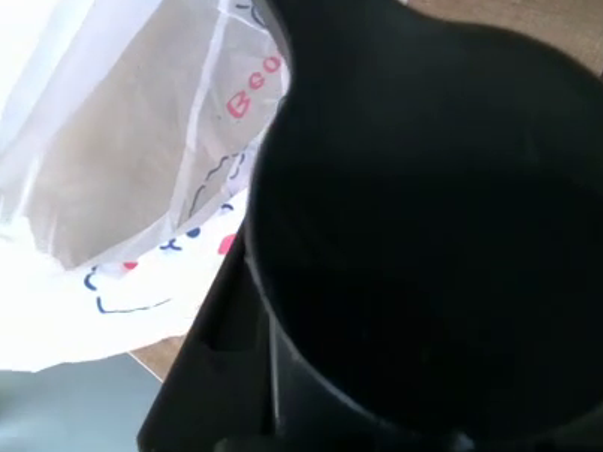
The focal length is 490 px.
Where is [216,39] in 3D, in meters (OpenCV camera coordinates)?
(-0.053, -0.118, 0.311)

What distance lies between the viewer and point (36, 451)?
4.040 ft

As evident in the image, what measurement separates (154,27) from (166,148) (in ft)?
0.260

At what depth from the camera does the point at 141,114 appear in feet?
1.014

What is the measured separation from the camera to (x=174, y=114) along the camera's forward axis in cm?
30.9

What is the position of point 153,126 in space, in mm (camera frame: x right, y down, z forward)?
(-91, -62, 308)

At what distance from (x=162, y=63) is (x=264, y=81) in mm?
71

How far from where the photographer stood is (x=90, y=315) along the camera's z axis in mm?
206

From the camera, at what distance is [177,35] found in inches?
12.32

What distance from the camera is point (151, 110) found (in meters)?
0.309

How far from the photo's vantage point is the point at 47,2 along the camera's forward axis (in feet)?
0.801

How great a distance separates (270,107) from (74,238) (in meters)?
0.150

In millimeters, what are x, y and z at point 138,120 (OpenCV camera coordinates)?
(-101, -66, 309)

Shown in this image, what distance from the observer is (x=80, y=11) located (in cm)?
26.3

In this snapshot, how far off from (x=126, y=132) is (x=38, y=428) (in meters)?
1.226

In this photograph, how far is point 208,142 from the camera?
0.300 meters
